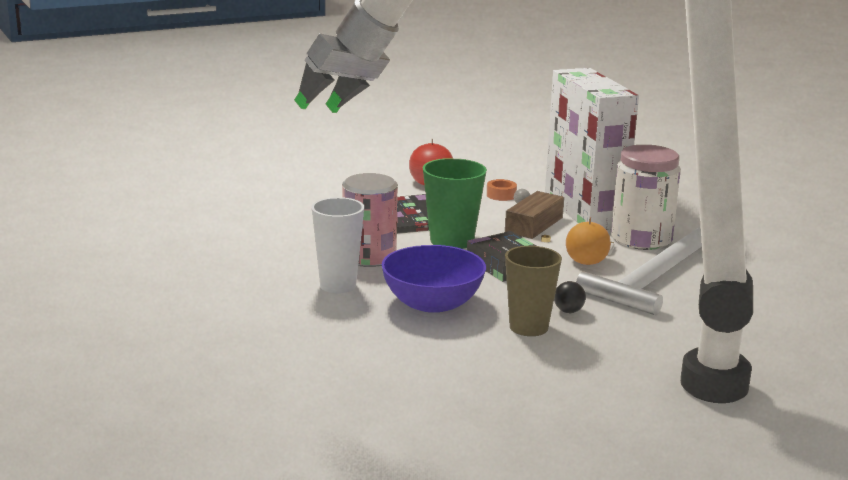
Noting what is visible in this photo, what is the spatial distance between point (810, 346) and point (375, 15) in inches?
25.47

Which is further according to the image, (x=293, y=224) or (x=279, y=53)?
(x=279, y=53)

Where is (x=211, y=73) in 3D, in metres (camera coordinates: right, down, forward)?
(-0.444, -0.348, 2.476)

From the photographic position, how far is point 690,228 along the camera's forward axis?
1740mm

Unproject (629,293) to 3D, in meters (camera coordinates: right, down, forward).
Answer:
(0.256, 0.067, 1.476)

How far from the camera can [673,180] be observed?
1.627 metres

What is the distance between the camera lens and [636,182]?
1623mm

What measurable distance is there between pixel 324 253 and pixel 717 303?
50.0 cm

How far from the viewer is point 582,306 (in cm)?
145.9

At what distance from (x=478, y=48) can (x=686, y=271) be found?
126.0 cm

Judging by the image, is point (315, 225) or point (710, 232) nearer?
point (710, 232)

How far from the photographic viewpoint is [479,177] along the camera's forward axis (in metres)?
1.606

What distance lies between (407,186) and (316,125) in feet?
1.161

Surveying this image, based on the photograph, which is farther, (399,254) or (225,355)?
(399,254)

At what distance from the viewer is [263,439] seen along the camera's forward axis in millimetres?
1188

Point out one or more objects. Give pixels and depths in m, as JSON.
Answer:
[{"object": "block", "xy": [534, 214], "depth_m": 1.679}, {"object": "can", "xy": [375, 214], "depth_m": 1.551}]

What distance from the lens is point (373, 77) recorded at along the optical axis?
4.263 ft

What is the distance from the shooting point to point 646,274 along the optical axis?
153.1 cm
